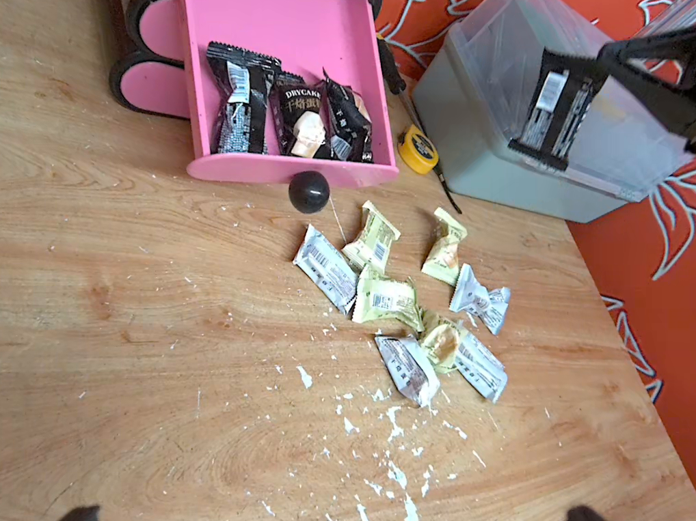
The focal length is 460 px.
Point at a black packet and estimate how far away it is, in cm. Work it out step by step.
Pixel: (247, 71)
Endpoints: (242, 151), (243, 48)
Span in pixels = √((243 − 242)² + (151 − 48)²) = 103 px
Real span ≈ 6.9 cm
Depth = focal length × real span / span in pixels = 460 × 6.9 / 103 = 30.8 cm
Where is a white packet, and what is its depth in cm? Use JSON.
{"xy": [407, 361], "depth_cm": 42.9}
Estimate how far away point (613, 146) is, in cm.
63.4
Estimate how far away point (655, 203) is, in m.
0.772
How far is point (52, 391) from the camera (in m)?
0.274
